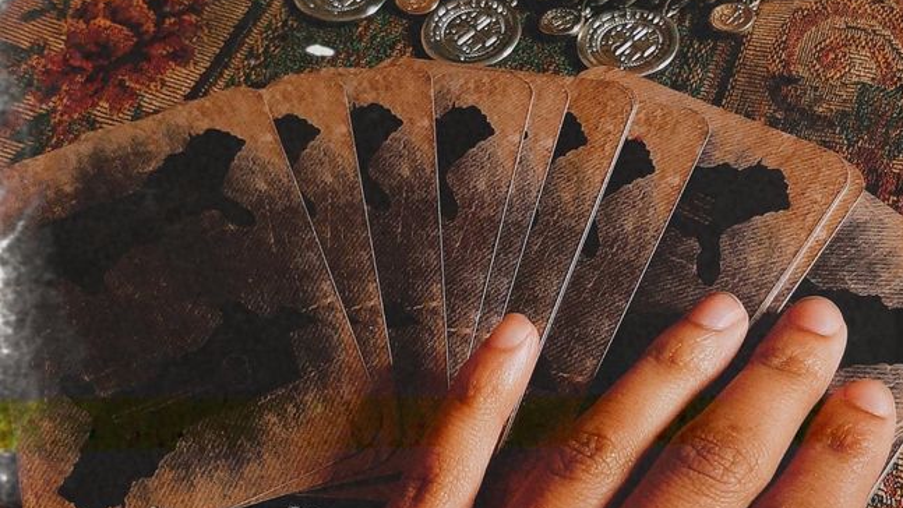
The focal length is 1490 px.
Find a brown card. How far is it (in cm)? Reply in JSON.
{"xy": [172, 330], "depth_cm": 30.4}
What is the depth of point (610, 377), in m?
0.291
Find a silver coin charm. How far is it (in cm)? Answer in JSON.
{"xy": [628, 41], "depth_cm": 33.4}
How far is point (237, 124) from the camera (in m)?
0.328
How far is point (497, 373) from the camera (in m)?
0.286
